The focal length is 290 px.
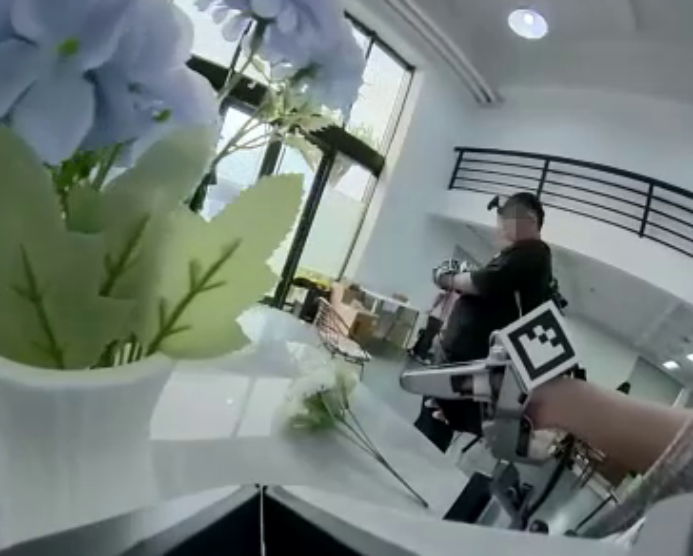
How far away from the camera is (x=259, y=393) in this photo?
19.07 inches

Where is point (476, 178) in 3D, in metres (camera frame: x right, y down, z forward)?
(2.172, -1.669, 4.880)

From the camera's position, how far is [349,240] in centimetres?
461.1

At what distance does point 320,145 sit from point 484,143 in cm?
287.9

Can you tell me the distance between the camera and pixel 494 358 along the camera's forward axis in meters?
0.303

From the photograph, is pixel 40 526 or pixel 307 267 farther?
pixel 307 267

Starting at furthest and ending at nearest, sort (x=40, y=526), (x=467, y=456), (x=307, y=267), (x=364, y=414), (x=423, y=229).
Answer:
(x=423, y=229)
(x=307, y=267)
(x=467, y=456)
(x=364, y=414)
(x=40, y=526)

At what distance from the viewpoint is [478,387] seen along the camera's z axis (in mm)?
300

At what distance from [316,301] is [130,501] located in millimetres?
3991

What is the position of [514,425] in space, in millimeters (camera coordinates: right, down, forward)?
(185, 141, 273)

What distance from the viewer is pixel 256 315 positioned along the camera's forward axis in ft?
11.228

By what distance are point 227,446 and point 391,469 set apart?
271 mm

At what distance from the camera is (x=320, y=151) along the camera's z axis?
12.700 feet

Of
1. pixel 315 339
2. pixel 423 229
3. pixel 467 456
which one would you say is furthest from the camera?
pixel 423 229

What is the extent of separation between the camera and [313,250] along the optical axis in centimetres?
425.1

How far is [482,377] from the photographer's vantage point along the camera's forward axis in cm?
30.0

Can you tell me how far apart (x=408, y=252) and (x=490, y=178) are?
179.6 centimetres

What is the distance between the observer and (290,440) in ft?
1.279

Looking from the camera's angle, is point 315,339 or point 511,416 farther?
point 315,339

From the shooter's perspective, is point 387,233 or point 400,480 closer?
point 400,480

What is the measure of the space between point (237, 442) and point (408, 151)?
15.792 feet

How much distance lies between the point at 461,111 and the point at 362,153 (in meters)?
2.297

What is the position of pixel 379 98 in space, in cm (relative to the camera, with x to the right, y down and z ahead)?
(61.1, -272.3, 433.5)
